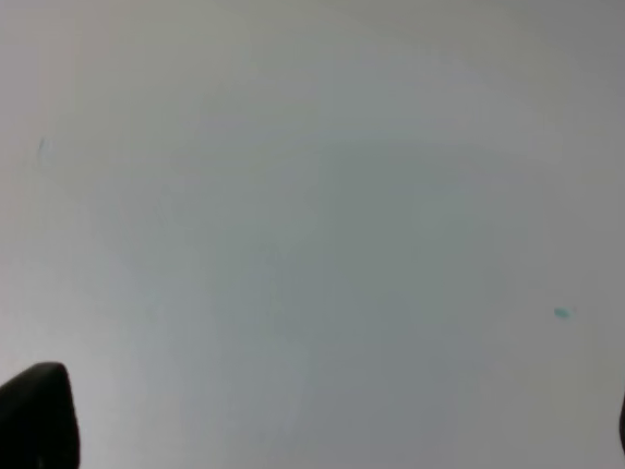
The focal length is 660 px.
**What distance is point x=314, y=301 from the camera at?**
approximately 38.8 cm

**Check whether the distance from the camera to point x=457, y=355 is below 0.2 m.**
no

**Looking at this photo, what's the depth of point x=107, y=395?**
approximately 34.7 cm

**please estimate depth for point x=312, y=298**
approximately 39.0 cm

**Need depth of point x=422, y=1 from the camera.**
approximately 53.5 cm

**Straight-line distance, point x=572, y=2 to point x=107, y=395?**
approximately 47.2 cm

